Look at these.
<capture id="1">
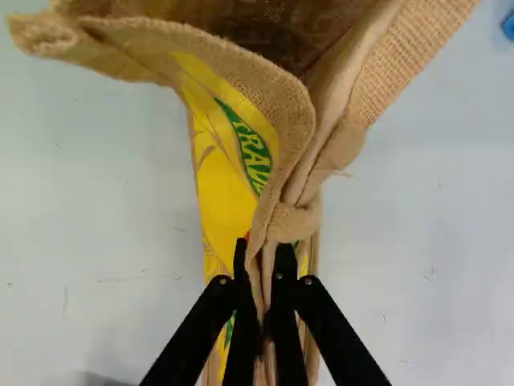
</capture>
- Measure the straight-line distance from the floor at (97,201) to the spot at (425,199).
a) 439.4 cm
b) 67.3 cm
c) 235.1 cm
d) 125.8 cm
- b
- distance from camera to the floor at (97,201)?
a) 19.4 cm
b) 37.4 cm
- b
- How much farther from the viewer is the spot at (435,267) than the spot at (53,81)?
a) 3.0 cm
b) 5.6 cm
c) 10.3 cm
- c
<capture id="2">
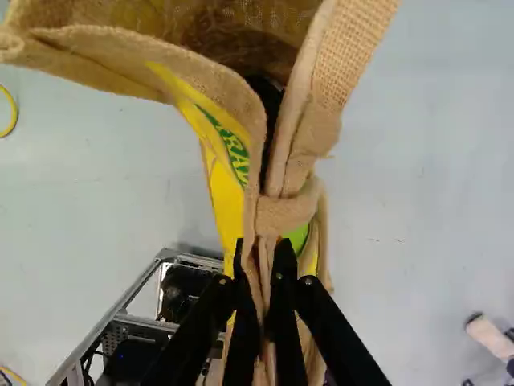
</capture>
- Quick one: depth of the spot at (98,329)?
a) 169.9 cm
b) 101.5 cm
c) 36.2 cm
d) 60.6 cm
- c
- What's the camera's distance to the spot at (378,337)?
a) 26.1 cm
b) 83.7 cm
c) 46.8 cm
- b
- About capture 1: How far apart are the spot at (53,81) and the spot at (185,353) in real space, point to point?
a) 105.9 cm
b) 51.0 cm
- b
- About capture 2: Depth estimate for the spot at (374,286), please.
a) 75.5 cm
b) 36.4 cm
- a
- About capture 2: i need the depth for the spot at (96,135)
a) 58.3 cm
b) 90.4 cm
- a
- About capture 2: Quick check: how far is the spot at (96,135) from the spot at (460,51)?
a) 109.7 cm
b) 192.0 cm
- a
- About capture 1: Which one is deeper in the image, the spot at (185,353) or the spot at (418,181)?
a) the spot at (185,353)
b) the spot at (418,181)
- b
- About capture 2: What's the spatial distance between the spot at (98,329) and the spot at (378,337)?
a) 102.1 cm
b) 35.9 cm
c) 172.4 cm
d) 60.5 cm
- a
